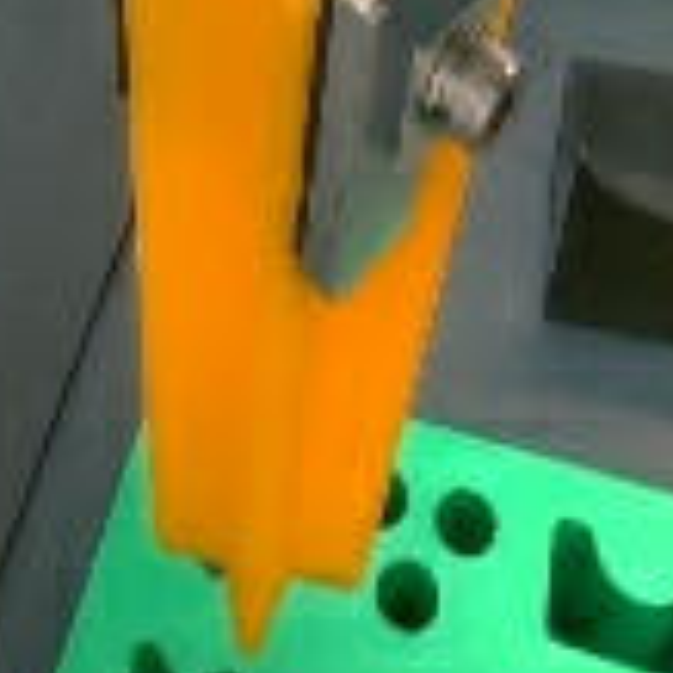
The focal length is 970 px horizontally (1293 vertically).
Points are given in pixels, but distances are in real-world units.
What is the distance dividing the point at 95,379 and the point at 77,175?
7.9 centimetres

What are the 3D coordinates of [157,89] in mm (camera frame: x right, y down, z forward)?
(-27, -27, 141)

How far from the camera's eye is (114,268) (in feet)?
1.58

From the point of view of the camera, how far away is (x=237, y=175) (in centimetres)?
14.6

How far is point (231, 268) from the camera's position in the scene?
0.514 ft

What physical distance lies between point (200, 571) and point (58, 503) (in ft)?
0.33

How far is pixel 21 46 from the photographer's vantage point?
0.46 metres

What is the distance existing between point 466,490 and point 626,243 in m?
0.13

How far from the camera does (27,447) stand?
1.351 feet

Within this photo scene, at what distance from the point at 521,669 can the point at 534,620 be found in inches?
0.59

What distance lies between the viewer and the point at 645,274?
0.45 meters

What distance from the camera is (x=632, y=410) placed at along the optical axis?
0.45m

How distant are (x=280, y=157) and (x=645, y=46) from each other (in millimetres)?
484

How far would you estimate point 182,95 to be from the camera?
0.14 meters

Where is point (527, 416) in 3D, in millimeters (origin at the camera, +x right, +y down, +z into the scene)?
(83, 27, 447)

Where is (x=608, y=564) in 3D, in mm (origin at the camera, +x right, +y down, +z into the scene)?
(93, 60, 354)

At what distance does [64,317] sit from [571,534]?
232mm

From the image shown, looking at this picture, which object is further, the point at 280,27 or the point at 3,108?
the point at 3,108

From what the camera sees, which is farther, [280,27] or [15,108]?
[15,108]

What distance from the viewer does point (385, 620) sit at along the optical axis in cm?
36.8
